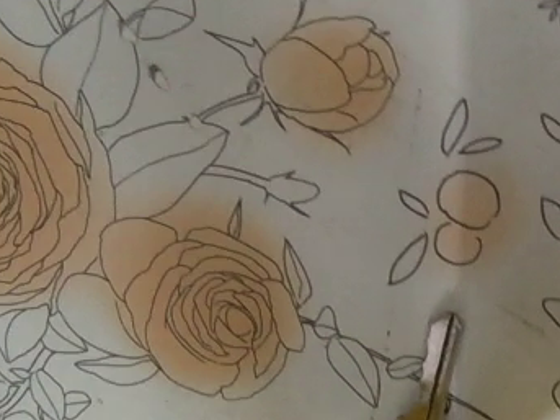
Q1. How far does the camera sit from the key seen at (433, 401)? Give it in centimetres. Leave out the unit.
A1. 9.0

Q2. The surface at (554, 218) is how far from the camera? Give it in centimetres. Leave out the unit.
A2. 8.3

Q3. i need the depth for the surface at (173, 26)
Give it in centimetres. Leave out the unit.
A3. 9.5

Q4. Would you say the surface at (126, 169) sits under 20 centimeters away from the camera? Return a boolean.
A4. True

Q5. Does the gap between the lens and the surface at (451, 30) exceed 17 centimeters? Return a boolean.
A5. False

